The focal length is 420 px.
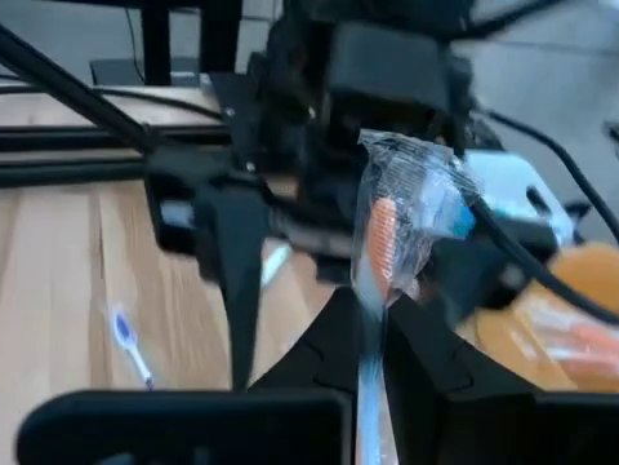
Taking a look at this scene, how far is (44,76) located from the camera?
36.4 centimetres

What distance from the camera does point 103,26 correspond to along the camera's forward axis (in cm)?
231.0

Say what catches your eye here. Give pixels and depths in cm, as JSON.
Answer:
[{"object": "toothbrush", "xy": [388, 220], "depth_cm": 9.8}]

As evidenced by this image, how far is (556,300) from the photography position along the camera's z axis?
17.20 inches

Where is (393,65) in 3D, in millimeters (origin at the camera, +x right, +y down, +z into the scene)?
(32, -63, 155)

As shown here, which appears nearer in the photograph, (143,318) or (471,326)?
(143,318)

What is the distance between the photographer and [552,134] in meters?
2.613

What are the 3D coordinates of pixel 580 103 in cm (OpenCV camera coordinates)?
(202.6, -95.8, 300.5)

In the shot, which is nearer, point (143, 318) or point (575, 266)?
point (143, 318)

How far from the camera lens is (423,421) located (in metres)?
0.066

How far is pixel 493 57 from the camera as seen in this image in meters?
3.210

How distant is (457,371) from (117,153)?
1.633ft

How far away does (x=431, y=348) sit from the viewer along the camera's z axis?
71mm

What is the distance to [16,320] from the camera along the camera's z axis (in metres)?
0.352

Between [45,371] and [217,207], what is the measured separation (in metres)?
0.261

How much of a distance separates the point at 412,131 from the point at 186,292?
0.989 feet

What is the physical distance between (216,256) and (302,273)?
0.862 ft

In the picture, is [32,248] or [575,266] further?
[575,266]
